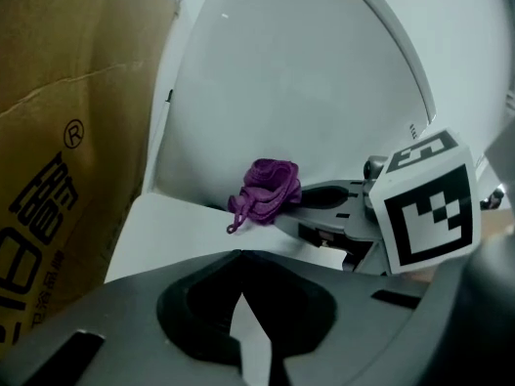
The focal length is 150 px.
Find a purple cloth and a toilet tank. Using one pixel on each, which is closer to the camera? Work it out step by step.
Purple cloth: pixel (271, 183), depth ≈ 16.1 cm
Toilet tank: pixel (301, 66), depth ≈ 10.6 cm
Depths: 10.6 < 16.1
Closer to the camera: toilet tank
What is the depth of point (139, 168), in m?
0.365
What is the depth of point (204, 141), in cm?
15.3
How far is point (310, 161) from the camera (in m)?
0.176
